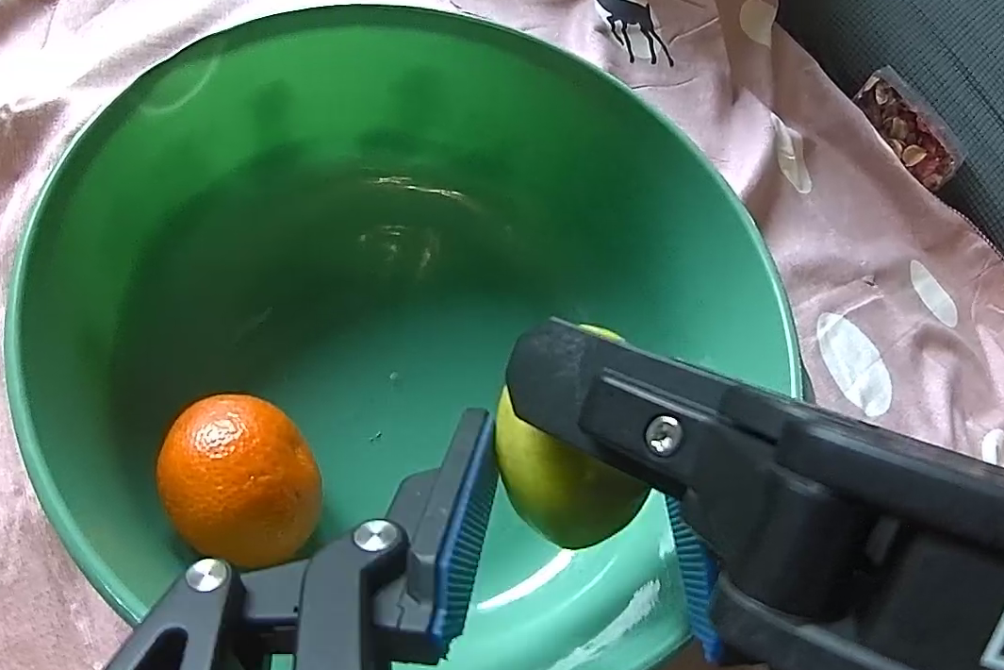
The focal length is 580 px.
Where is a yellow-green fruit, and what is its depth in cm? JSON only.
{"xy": [560, 506], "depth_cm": 9.9}
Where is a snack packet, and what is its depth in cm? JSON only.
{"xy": [909, 128], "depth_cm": 46.6}
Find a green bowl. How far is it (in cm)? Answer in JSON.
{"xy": [400, 17], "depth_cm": 17.7}
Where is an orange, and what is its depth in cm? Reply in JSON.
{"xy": [239, 482], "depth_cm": 10.8}
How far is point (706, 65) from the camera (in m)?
0.443
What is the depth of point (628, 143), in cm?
20.0
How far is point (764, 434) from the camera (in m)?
0.066
